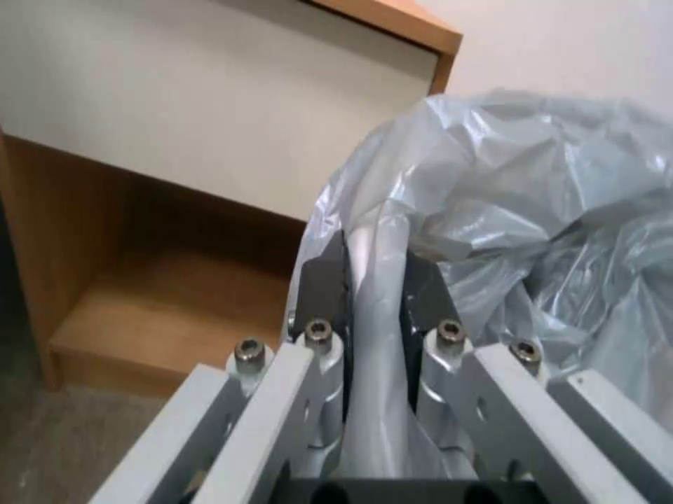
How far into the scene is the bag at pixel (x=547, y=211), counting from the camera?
Roughly 151 mm
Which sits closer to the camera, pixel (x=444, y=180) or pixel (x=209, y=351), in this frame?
Pixel (x=444, y=180)
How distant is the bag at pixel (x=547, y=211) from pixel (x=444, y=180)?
Roughly 53 mm
